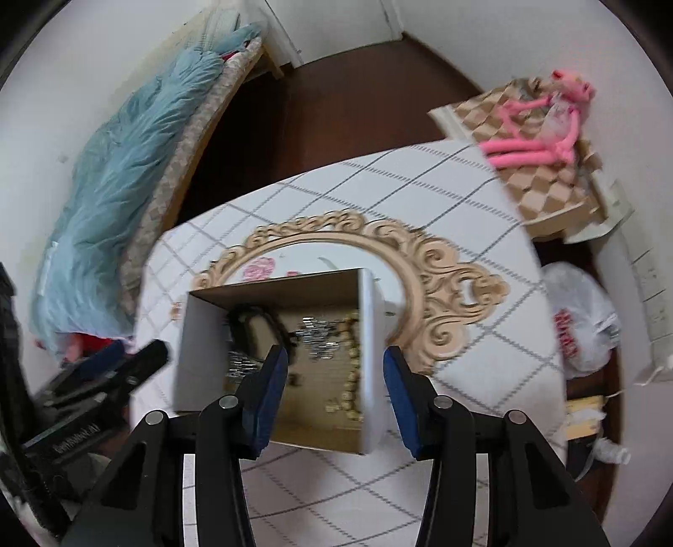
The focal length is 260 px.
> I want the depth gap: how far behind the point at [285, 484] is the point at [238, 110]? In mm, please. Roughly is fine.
1359 millimeters.
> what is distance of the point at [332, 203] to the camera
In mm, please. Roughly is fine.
291 millimeters.
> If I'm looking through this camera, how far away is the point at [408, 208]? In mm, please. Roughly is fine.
256 millimeters.
